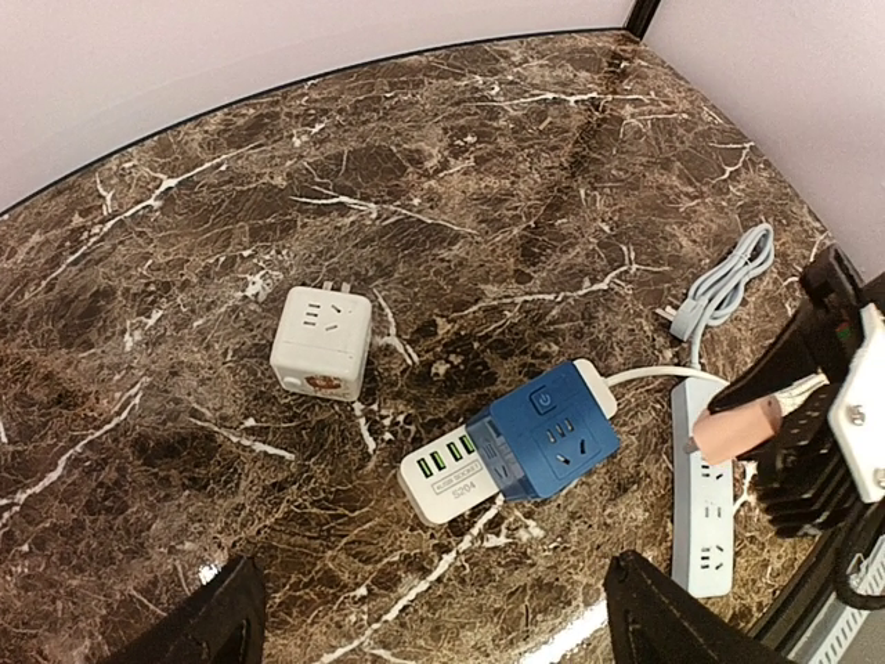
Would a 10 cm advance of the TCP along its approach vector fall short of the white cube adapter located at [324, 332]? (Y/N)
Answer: Y
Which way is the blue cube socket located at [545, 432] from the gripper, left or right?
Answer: Right
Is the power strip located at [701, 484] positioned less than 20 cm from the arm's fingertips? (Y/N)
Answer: N
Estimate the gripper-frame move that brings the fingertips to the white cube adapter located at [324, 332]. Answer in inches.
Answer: Left 2.8 in, then down 1.2 in, then forward 8.0 in
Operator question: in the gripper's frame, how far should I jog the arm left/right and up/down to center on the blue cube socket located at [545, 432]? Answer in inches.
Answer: Right 2.3 in, then down 2.3 in
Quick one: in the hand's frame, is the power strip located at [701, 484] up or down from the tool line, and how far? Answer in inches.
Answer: Down 5.5 in
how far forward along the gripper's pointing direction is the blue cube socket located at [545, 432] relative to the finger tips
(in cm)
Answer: Approximately 13.9 cm
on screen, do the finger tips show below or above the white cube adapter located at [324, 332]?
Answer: Below
